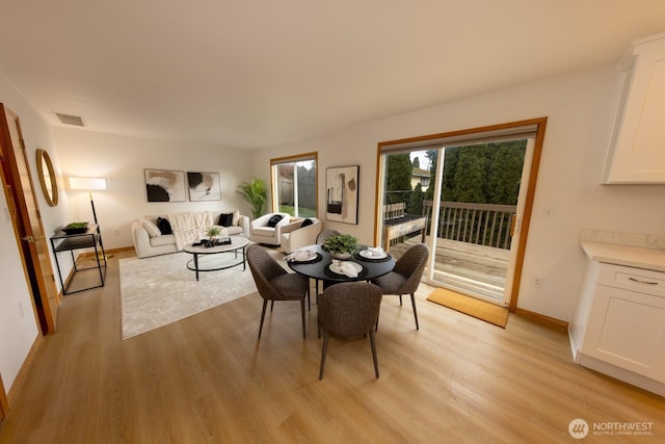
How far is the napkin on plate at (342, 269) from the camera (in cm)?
184.0
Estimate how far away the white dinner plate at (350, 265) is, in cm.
189.8
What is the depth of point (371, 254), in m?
2.252
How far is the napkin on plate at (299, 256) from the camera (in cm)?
214.6
